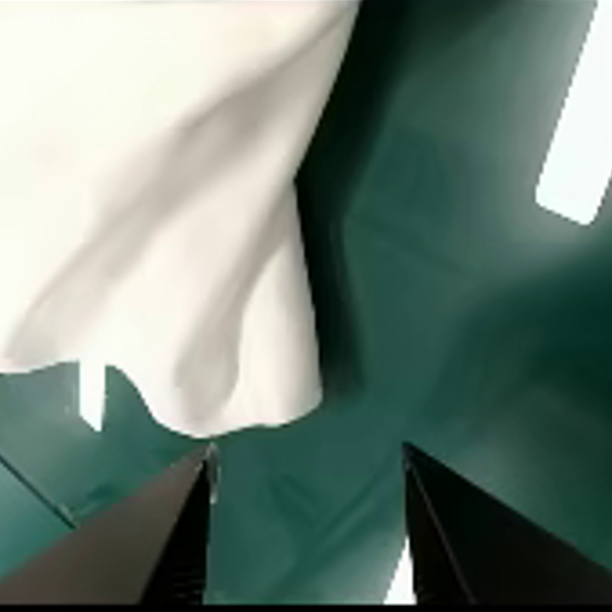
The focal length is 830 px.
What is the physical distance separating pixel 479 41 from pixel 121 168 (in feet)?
0.236

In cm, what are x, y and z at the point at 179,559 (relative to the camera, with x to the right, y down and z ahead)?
(-2.1, 4.3, 13.7)

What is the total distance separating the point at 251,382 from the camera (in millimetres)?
196

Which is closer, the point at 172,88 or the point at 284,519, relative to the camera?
the point at 172,88

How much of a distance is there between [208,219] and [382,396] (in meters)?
0.060

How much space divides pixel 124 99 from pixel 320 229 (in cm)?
5.4

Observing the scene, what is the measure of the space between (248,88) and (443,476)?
7.7 centimetres

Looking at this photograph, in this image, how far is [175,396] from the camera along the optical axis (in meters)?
0.196

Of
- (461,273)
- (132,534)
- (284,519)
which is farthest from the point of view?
(284,519)

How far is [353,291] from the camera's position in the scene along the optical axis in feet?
0.628

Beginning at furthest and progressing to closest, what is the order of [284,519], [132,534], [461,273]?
[284,519] → [461,273] → [132,534]

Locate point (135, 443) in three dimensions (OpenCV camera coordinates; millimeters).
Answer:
(-58, 47, 280)

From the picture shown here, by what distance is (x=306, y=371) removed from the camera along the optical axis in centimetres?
19.3

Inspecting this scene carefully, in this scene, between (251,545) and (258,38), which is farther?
(251,545)

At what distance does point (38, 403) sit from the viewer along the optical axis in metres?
0.316

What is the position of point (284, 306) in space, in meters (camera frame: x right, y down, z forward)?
(-0.005, 0.000, 0.187)

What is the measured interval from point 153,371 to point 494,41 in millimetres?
102

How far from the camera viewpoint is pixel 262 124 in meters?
0.160

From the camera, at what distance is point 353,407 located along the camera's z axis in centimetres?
20.5

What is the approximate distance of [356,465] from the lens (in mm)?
212

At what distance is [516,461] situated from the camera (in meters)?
0.179

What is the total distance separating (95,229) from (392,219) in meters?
0.064
